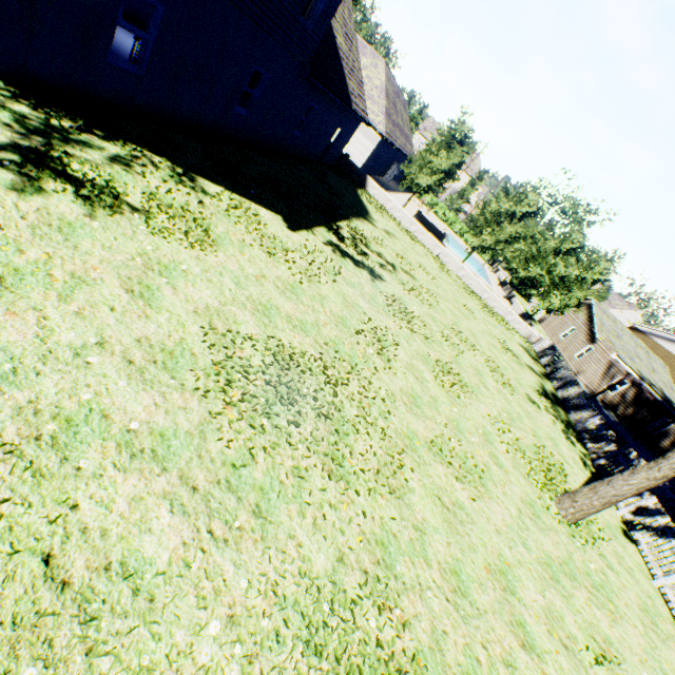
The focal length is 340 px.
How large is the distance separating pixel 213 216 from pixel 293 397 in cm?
512

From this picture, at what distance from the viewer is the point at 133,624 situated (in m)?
2.72

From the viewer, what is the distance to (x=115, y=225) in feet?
18.8

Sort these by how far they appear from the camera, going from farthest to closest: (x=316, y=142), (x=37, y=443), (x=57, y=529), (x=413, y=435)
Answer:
(x=316, y=142)
(x=413, y=435)
(x=37, y=443)
(x=57, y=529)

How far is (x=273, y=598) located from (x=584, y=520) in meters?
10.5

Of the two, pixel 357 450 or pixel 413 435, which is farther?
pixel 413 435

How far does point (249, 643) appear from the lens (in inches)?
122

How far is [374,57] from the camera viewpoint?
30406 mm

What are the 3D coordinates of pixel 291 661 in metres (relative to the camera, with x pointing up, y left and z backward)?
(-3.09, 0.44, -3.21)

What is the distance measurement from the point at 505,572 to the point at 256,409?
5382 mm

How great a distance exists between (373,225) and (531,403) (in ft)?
39.4

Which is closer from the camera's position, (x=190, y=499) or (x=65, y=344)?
(x=190, y=499)

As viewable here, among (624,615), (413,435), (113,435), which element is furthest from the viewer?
(624,615)

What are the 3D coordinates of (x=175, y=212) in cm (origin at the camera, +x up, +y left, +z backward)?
(261, 338, -705)

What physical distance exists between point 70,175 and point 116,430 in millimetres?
4855

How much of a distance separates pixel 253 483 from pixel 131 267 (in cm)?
382

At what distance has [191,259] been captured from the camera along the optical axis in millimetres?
6402

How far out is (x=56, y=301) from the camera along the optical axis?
4152 mm

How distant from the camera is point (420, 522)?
18.2ft

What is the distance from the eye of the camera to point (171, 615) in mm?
2902

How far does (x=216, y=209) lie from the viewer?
27.6 feet

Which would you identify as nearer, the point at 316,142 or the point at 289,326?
the point at 289,326

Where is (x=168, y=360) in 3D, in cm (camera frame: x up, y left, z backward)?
(-31, 230, -459)
